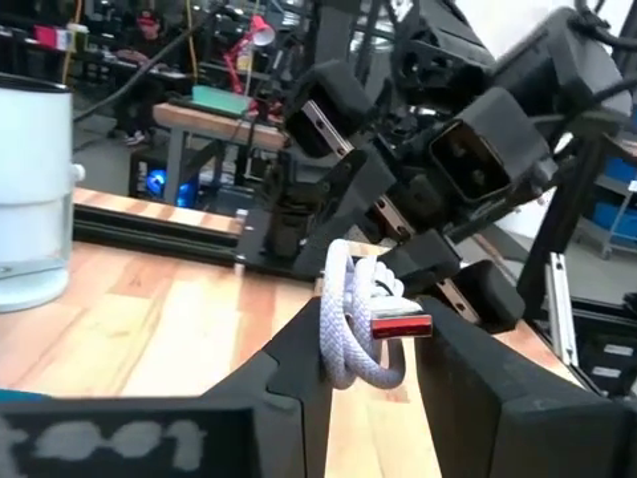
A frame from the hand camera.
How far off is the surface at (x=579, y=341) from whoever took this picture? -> The camera is 633 mm from the surface at (x=579, y=341).
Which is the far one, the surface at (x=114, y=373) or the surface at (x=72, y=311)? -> The surface at (x=72, y=311) is further away.
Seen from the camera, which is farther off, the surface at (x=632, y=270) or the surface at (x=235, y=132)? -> The surface at (x=632, y=270) is the farther one.
